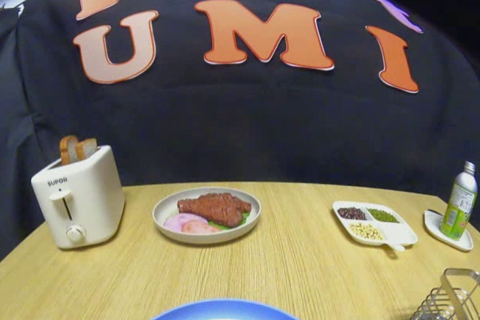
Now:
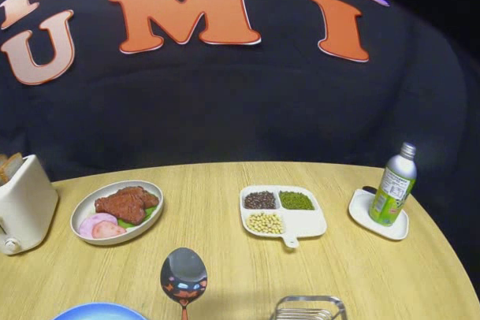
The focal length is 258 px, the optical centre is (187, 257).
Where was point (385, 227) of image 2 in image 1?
[456, 240]
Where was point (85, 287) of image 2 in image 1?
[181, 287]
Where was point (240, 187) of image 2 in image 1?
[329, 202]
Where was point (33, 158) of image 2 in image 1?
[108, 149]
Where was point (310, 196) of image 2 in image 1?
[393, 213]
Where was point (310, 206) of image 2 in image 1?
[396, 220]
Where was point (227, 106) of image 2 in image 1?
[303, 127]
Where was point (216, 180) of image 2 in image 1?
[300, 196]
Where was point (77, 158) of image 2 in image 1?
[139, 167]
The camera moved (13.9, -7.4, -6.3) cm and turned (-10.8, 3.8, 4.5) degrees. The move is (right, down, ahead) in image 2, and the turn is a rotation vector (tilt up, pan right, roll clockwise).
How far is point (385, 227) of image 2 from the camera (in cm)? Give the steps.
Match in image 1: (456, 240)
Lens distortion: too large to triangulate
Depth by eye ≈ 38.2 cm
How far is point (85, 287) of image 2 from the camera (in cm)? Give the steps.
Match in image 1: (181, 287)
Lens distortion: too large to triangulate
Depth by eye ≈ 40.0 cm
